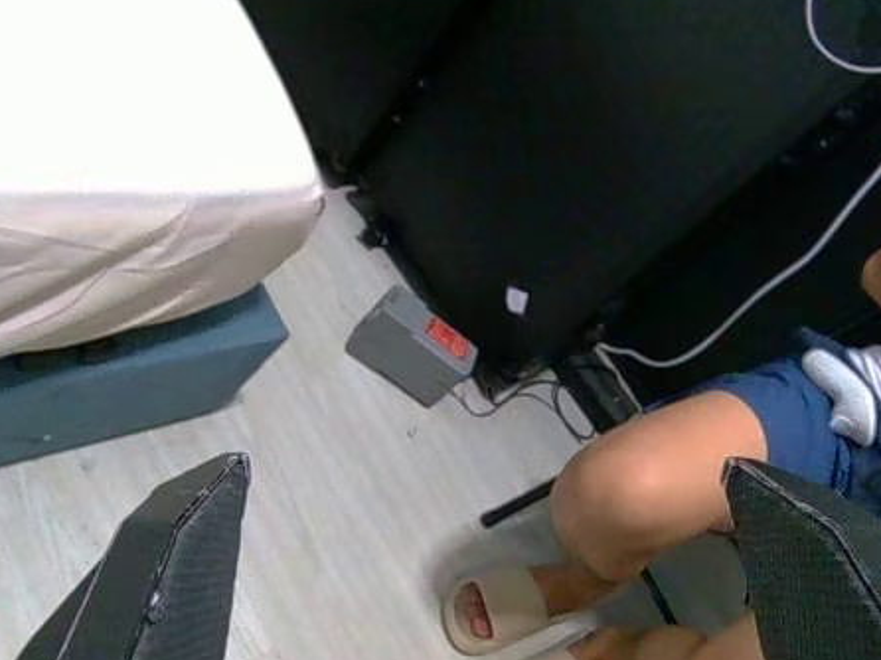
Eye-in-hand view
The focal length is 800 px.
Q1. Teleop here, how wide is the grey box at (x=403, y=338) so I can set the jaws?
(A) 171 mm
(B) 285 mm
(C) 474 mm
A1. (A) 171 mm

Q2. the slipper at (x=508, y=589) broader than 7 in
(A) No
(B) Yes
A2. (A) No

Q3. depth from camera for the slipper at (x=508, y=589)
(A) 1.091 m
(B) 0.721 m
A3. (A) 1.091 m

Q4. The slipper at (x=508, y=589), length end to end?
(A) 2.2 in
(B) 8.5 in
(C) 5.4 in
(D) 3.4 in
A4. (C) 5.4 in

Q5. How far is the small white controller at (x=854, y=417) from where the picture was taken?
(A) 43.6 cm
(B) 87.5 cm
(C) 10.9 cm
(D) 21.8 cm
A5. (B) 87.5 cm

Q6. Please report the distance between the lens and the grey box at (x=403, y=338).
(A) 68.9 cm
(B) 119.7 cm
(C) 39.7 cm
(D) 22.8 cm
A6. (B) 119.7 cm

